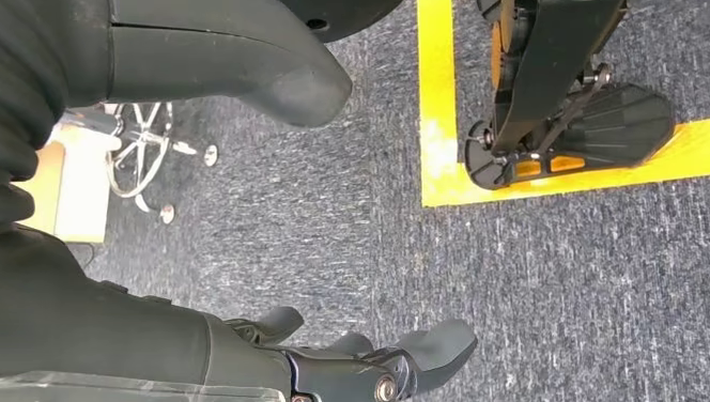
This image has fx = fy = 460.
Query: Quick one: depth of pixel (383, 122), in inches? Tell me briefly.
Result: The distance between the lens and pixel (383, 122) is 30.8 in.
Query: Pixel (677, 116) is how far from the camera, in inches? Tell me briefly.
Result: The distance from the camera to pixel (677, 116) is 20.6 in.
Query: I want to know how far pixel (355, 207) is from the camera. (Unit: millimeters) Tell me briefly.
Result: The estimated depth of pixel (355, 207) from the camera is 794 mm.
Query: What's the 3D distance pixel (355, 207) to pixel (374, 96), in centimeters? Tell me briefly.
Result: The distance separating pixel (355, 207) and pixel (374, 96) is roughly 19.4 cm.
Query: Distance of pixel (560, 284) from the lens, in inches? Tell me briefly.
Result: The z-distance from the camera to pixel (560, 284) is 22.5 in.
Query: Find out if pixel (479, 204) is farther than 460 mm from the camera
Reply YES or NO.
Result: YES
